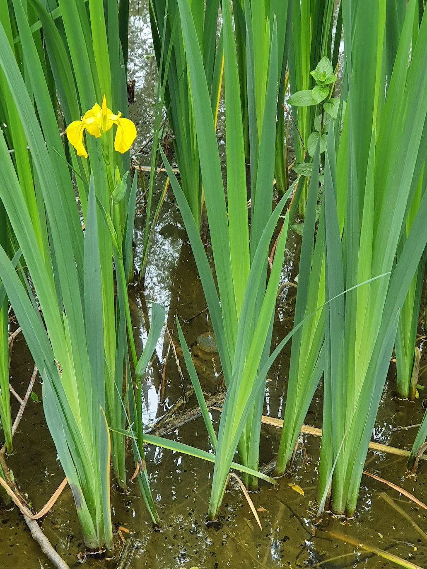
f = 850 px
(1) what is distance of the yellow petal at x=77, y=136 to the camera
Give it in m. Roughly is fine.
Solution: 1.0
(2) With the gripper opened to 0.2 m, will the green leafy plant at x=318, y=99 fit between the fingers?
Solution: yes
